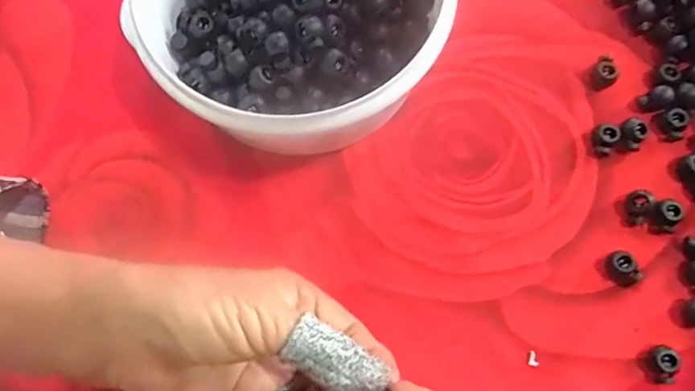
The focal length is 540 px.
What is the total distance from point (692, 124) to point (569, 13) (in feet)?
0.329

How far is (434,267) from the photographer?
1.006 ft

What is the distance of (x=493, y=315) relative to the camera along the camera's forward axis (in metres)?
0.298

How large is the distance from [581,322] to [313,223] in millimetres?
158

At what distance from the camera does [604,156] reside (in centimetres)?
31.6

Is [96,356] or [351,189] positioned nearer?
[96,356]

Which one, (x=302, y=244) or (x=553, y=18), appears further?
(x=553, y=18)

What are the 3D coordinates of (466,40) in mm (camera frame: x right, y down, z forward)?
(74, -97, 335)

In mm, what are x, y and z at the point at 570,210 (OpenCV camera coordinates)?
(129, 9, 309)

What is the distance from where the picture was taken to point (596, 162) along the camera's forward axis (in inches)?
12.48

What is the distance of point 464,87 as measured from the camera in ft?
1.076

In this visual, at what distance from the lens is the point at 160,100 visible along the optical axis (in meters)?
0.332

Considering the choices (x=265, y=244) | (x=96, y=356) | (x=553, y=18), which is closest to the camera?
(x=96, y=356)

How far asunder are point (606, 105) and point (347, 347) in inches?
8.76

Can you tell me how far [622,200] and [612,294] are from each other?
2.13 inches

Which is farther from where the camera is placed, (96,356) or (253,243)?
(253,243)

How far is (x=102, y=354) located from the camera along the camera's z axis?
0.219m

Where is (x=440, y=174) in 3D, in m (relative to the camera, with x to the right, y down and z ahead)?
(0.055, -0.013, 0.319)

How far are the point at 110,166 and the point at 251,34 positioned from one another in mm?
118

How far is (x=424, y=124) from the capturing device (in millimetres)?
324

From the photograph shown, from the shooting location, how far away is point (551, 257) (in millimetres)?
303

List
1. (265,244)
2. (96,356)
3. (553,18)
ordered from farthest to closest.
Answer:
(553,18) → (265,244) → (96,356)

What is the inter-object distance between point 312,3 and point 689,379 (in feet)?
0.914
